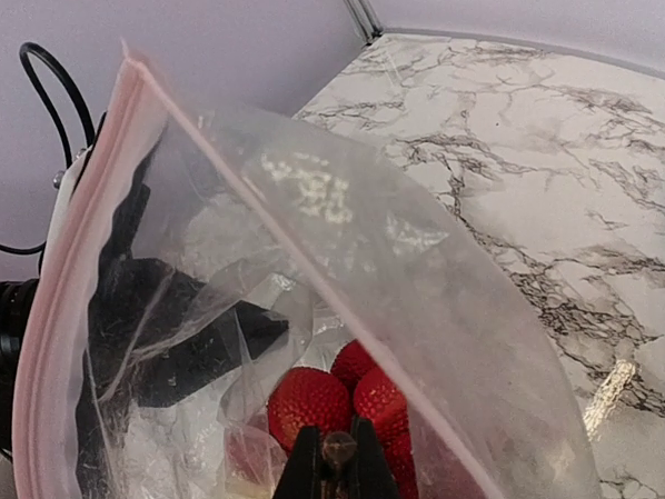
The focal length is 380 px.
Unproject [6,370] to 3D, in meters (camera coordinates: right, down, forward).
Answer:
(-0.162, 0.061, 0.135)

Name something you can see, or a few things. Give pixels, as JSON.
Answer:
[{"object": "pink zip strip", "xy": [76, 237]}]

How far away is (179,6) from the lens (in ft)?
1.432

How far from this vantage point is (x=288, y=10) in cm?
54.0

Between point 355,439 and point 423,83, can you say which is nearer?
point 355,439

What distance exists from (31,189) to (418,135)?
1.662 feet

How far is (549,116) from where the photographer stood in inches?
12.69

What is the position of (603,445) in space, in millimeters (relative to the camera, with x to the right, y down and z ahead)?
(166, 119, 172)

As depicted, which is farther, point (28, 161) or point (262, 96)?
point (262, 96)

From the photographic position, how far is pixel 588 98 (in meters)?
0.310

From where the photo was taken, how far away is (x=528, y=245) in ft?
0.885

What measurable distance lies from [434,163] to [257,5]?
0.394 meters

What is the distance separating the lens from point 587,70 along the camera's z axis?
32.9cm

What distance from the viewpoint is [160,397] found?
0.162 m

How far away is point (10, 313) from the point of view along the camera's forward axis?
0.452 ft

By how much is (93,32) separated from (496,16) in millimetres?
545

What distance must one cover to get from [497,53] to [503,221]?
0.861 ft

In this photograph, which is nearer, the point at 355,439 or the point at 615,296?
the point at 355,439
